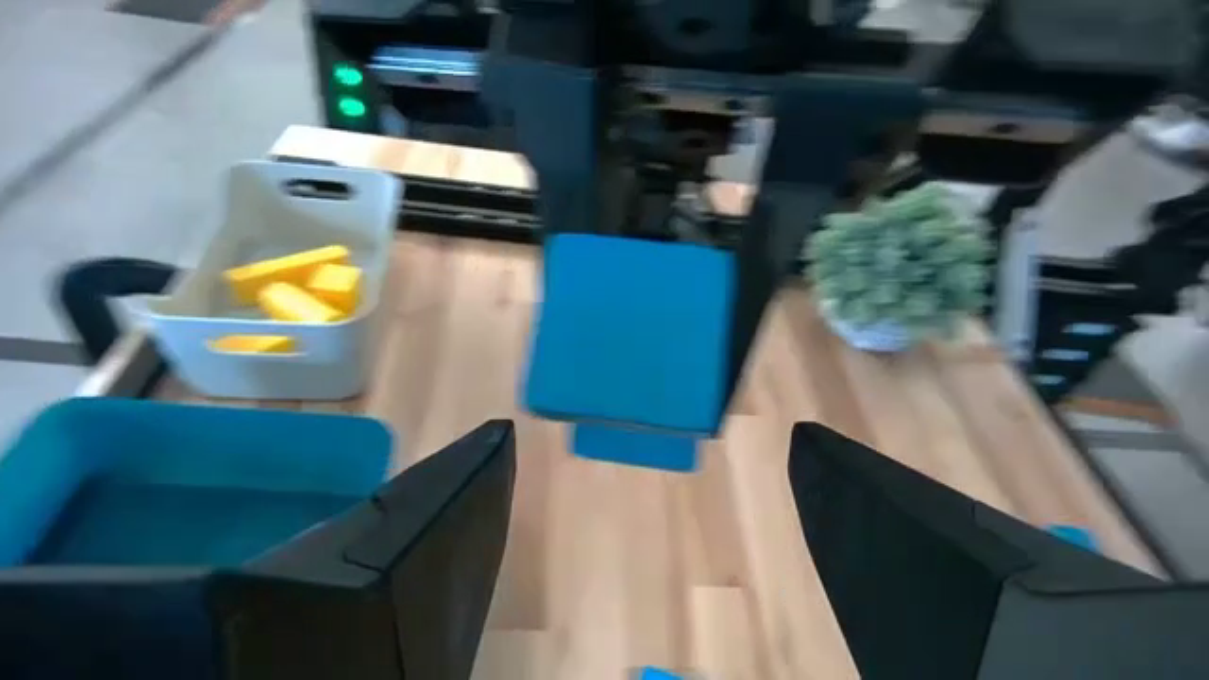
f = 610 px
If the photo were rotated 180 degrees, which side would the white bin at <288, 218> end up on, right or left? -> right
Does the part of the white bin at <288, 218> fall inside the right half of the frame? -> no
